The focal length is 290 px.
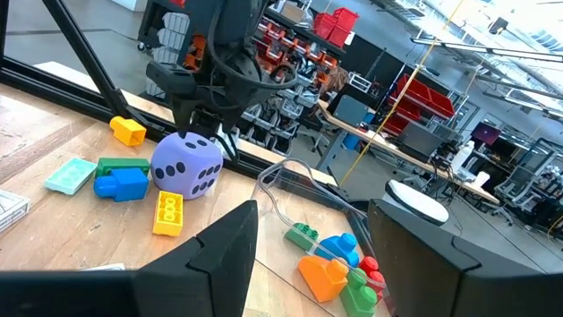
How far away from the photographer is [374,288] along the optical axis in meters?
0.401

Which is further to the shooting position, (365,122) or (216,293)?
(365,122)

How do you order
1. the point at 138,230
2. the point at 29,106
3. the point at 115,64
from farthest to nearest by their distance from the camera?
1. the point at 115,64
2. the point at 29,106
3. the point at 138,230

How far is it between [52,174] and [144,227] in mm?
139

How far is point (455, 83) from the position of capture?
4937 mm

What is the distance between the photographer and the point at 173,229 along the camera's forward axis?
14.29 inches

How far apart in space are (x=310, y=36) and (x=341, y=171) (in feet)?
6.322

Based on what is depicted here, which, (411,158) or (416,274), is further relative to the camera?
(411,158)

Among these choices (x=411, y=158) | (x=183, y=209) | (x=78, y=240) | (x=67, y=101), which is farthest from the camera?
(x=411, y=158)

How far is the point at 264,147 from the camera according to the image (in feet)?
7.348

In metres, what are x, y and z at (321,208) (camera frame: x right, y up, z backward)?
(0.090, -0.110, -0.638)

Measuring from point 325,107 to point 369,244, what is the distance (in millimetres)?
1922

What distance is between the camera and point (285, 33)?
2.036m

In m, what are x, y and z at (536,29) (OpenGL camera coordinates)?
(3.665, 1.858, -4.066)

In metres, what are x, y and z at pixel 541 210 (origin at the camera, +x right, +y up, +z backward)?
(4.498, -0.907, -4.873)

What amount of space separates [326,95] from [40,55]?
2.460 meters

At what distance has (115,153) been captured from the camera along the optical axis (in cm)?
47.0

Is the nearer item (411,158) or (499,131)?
(411,158)

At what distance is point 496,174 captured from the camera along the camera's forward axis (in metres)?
5.054

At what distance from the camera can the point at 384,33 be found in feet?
15.666

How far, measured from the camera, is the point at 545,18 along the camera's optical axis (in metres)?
3.900

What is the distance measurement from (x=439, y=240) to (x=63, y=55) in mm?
3446

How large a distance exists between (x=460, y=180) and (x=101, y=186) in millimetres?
2792
